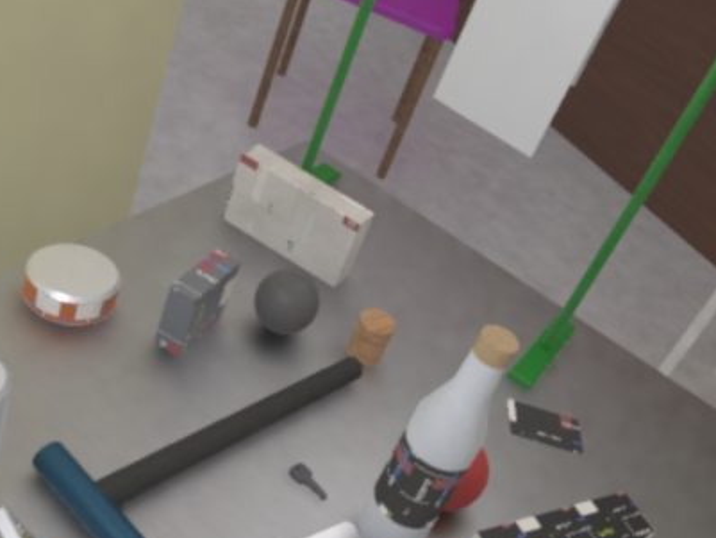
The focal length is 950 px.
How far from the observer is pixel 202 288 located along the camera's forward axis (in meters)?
0.88

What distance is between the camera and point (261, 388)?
907 mm

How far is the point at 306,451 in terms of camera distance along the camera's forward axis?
0.86 metres

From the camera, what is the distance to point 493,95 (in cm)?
101.2

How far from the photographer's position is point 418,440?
735 mm

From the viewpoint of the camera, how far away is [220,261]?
0.92 meters

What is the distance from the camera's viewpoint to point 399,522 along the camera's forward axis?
0.78 m

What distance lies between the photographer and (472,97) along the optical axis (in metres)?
1.02

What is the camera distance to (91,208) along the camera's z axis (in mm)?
1471
